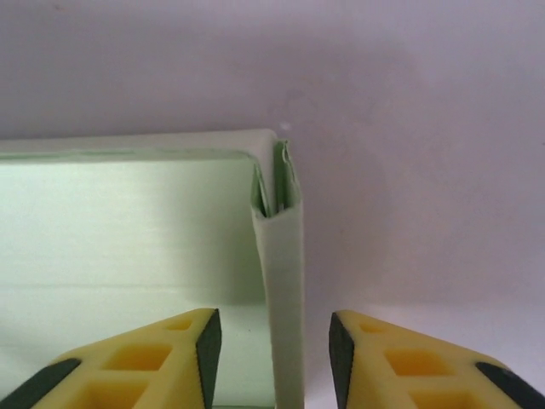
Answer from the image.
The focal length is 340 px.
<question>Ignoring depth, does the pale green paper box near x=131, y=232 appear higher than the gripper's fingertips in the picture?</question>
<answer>yes</answer>
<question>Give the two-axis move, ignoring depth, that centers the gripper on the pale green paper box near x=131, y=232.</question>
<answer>left 39 mm; up 25 mm</answer>
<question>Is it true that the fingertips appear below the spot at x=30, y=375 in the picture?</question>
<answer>no</answer>
